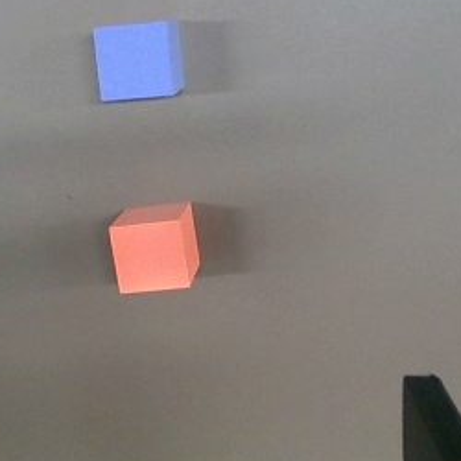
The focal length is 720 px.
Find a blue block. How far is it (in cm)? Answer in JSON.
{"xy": [139, 54], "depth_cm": 56.9}
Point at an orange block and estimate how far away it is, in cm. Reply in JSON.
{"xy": [155, 246], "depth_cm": 59.8}
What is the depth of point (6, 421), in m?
0.709
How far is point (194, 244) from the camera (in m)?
0.630
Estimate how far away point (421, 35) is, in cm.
60.3
